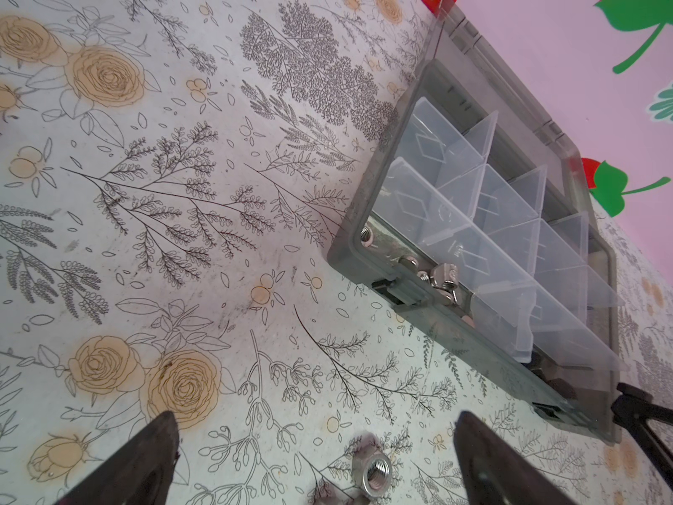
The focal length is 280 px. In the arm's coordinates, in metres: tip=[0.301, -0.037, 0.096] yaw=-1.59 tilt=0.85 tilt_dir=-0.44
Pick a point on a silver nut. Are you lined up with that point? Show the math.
Silver nut: pixel (372, 472)
Where the gripper would land if lowered straight down: (251, 396)
Offset right in the image ≈ 0.083 m
Offset up in the image ≈ -0.047 m
Image right, in the arm's axes = (cos(yaw), sin(yaw)) = (cos(-1.59), sin(-1.59)) = (-0.019, -1.000)
Image up, in the arm's axes = (-sin(yaw), cos(yaw)) = (1.000, -0.019)
Move = offset right × image right + offset up × image up = 0.083 × (-0.019, -1.000) + (-0.047) × (1.000, -0.019) = (-0.049, -0.082) m
Goal = tip + move = (0.301, -0.037) + (-0.049, -0.082) = (0.252, -0.119) m
Distance to move = √((-0.049)² + (-0.082)²) = 0.096 m
Lined up (within 0.02 m)? 0.096 ≥ 0.02, so no
